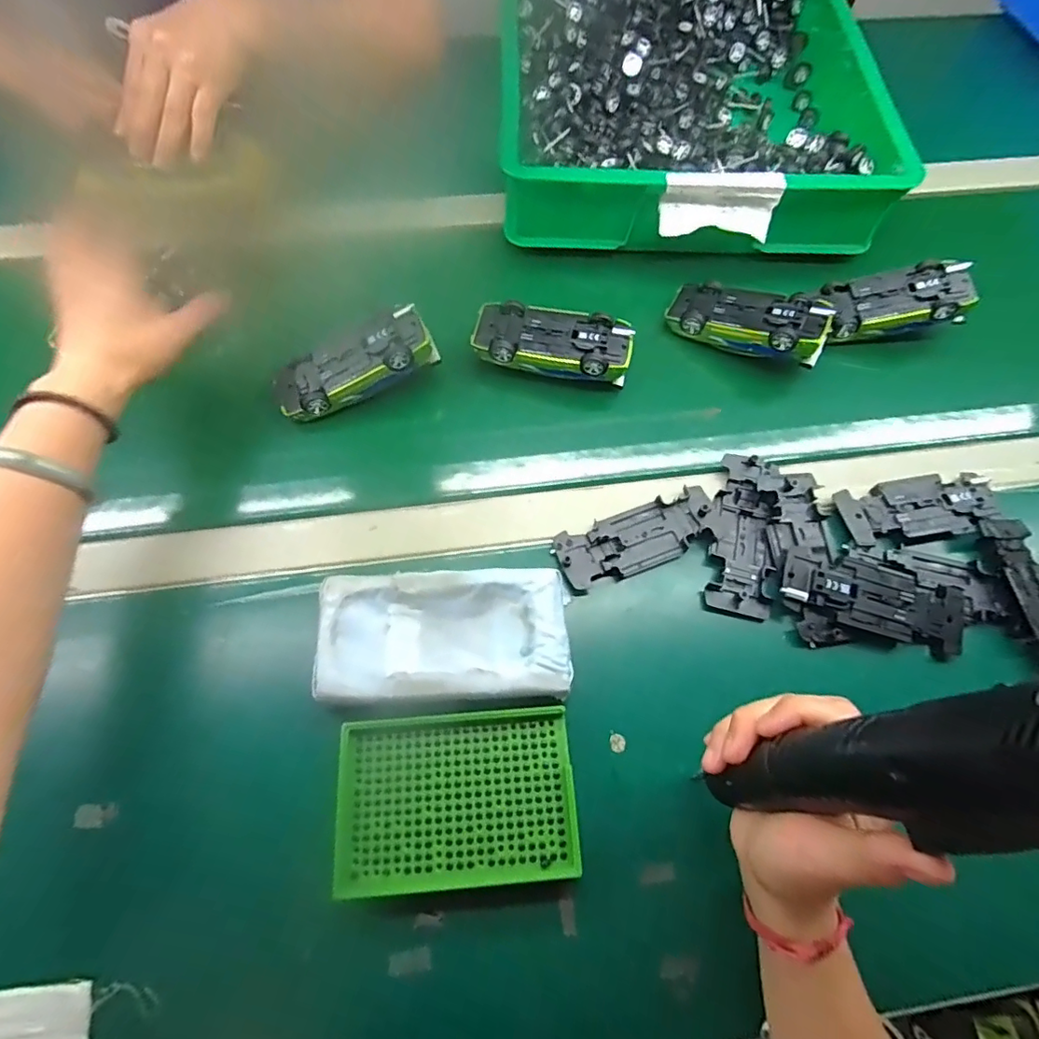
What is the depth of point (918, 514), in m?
0.403
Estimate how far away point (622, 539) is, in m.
0.396
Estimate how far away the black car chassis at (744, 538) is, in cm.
40.2
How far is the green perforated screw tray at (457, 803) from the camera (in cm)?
32.7
